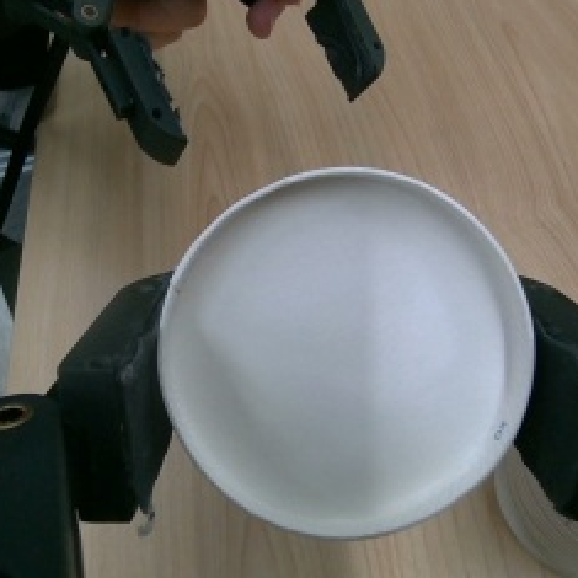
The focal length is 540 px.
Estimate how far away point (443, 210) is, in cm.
8.2
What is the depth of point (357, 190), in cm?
8.3
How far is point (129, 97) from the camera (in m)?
0.169
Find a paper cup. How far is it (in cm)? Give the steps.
Location: (345, 325)
Edges: (181, 434), (513, 268)
Apparent size = √((513 - 181)² + (434 - 268)²) = 371 px
Physical size ≈ 5.6 cm
Depth = focal length × physical size / apparent size = 540 × 5.6 / 371 = 8.2 cm
